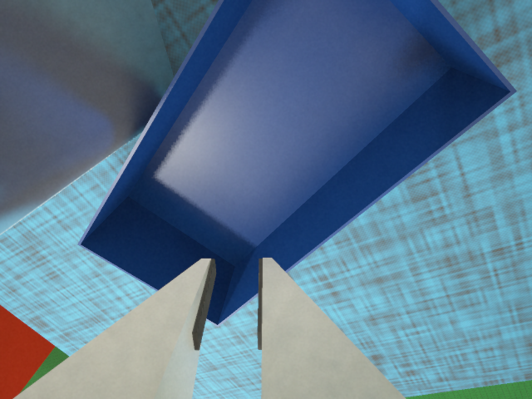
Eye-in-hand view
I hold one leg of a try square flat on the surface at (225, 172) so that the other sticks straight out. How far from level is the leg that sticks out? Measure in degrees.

about 90°

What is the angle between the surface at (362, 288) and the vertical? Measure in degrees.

about 90°

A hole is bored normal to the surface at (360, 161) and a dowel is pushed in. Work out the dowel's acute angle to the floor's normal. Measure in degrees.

about 90°

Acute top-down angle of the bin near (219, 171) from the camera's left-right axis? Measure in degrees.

about 52°

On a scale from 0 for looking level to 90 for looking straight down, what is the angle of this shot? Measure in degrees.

about 58°

